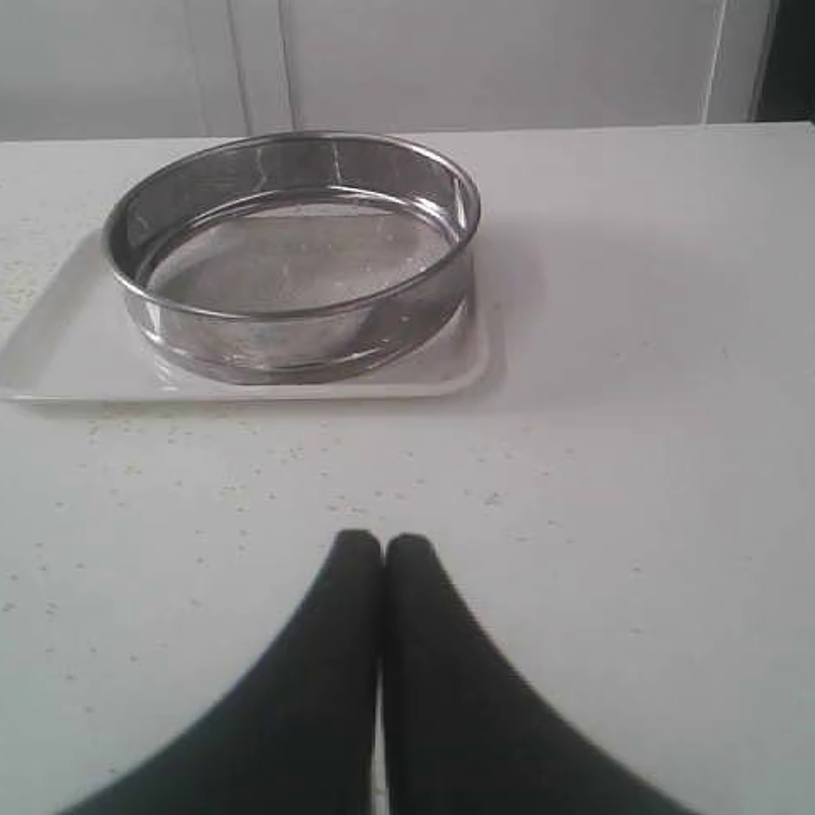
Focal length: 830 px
Q: Should you shift left or right to be lined up with the tray at (48, 355)?
A: Left.
Q: Is the target, the sieve at (296, 255), left or right of where the fingers are?
A: Left.
Q: Along the gripper's pointing direction, how far is the fingertip plane from the tray at (48, 355)?
A: ~331 millimeters.
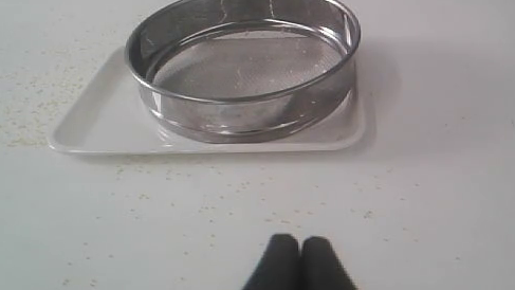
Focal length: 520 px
Q: Should you shift left or right to be lined up with the sieve at (240, 106)?
A: Left.
Q: Along the gripper's pointing direction, how far is the fingertip plane from the sieve at (240, 106)?
A: ~262 millimeters.
